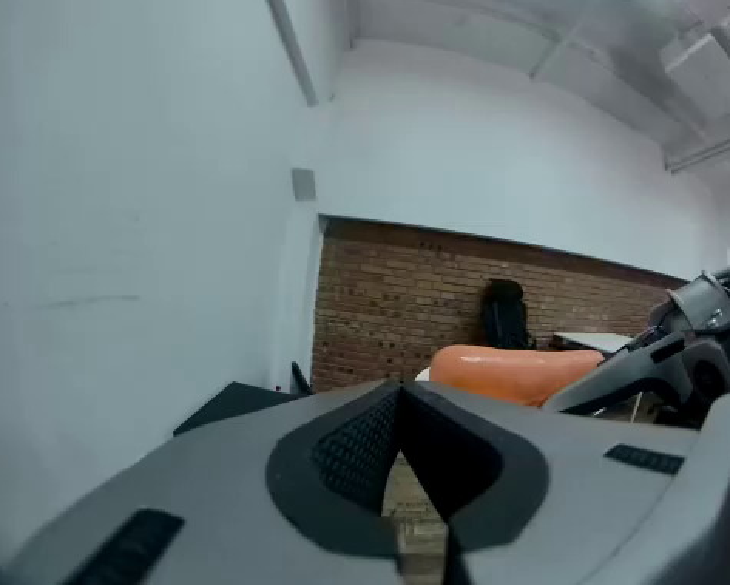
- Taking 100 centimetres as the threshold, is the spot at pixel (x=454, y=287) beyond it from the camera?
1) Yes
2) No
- 1
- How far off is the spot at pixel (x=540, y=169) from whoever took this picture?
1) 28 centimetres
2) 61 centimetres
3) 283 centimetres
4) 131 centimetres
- 4
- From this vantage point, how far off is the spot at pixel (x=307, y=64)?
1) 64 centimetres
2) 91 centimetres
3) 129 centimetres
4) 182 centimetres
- 2
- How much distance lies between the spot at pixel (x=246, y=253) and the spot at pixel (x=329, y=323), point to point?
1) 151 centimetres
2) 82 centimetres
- 2
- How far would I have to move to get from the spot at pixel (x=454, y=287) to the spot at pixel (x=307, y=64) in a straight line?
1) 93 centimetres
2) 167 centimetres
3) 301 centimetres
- 2
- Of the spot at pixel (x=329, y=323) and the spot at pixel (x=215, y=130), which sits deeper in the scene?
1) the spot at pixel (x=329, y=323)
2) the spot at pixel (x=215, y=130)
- 1
